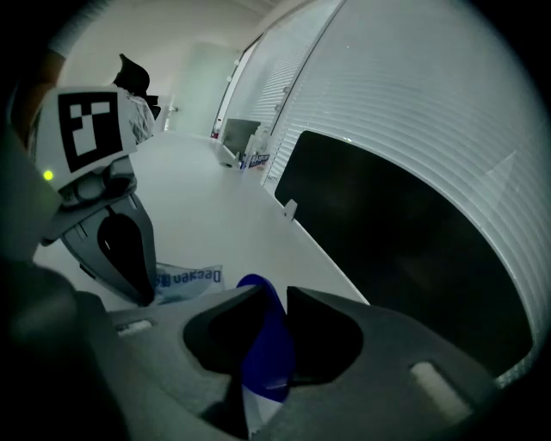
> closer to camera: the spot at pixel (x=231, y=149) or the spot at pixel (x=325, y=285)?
the spot at pixel (x=325, y=285)
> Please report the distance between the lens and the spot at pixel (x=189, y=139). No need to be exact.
809 mm
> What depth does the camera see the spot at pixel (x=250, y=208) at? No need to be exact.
345 mm
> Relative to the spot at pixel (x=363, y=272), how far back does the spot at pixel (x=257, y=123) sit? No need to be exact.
311 mm
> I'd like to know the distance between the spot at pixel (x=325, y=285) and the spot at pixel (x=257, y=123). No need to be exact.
681 mm
